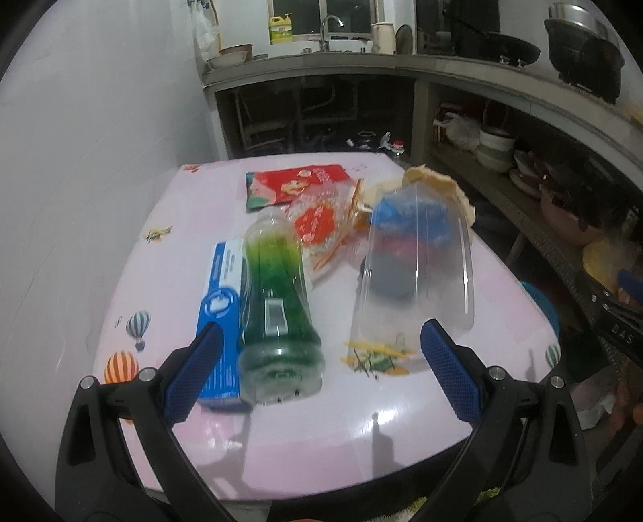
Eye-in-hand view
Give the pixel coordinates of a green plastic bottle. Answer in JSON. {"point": [279, 304]}
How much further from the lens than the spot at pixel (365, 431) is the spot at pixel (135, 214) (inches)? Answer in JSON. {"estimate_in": 9.6}
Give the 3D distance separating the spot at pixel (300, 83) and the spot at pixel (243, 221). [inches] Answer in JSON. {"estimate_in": 40.9}
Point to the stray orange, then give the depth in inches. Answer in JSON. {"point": null, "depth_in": null}
